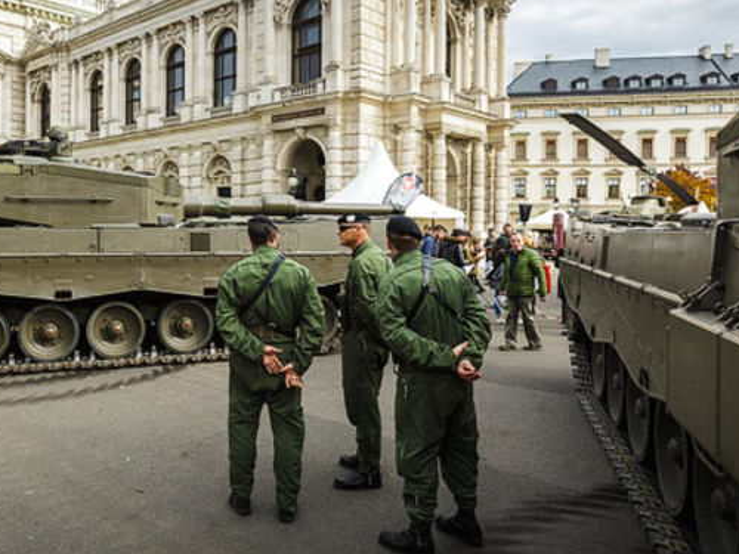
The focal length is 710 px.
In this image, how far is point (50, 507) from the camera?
13.2ft

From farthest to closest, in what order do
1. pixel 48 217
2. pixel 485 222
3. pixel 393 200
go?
pixel 485 222 > pixel 393 200 > pixel 48 217

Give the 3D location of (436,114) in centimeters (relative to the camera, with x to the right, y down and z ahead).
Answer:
(201, -513, 2274)

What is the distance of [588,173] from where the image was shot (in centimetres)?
5860

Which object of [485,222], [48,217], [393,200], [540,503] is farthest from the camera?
[485,222]

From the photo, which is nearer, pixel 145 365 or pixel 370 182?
pixel 145 365

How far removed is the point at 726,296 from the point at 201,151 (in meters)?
23.9

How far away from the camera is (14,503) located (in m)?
4.04

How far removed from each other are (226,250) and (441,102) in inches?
605

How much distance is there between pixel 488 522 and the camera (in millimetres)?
4273

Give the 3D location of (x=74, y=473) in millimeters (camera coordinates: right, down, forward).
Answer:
(-1971, 1317, 4578)

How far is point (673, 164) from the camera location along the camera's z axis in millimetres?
57109

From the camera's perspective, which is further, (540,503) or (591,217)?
(591,217)

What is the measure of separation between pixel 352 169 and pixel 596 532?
18.2 metres

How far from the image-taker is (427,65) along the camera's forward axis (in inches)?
924

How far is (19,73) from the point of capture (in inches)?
1301

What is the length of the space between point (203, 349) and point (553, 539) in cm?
545

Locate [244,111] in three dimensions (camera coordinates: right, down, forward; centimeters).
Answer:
(-436, -577, 2407)

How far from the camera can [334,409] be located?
21.3 ft

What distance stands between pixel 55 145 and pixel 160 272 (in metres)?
2.41

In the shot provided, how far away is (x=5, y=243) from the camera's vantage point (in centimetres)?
736

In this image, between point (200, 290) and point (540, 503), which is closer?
point (540, 503)

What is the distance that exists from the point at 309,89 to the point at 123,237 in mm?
15596
